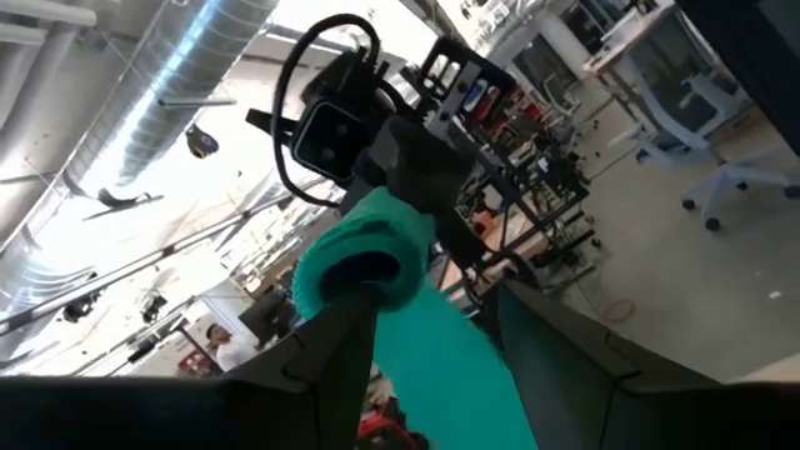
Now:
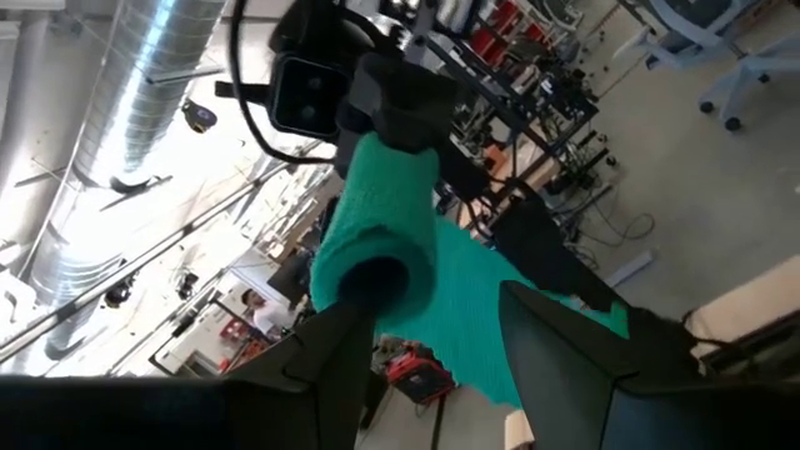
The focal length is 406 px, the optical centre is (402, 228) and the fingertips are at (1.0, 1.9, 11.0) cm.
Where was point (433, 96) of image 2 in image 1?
[446, 168]
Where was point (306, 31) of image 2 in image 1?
[344, 83]
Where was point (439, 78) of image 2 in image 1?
[455, 152]
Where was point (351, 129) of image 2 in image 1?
[365, 179]
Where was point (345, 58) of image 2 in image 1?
[374, 114]
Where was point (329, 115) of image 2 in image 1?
[347, 161]
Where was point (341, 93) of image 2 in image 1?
[363, 144]
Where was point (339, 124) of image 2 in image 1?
[354, 171]
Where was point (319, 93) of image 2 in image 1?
[342, 139]
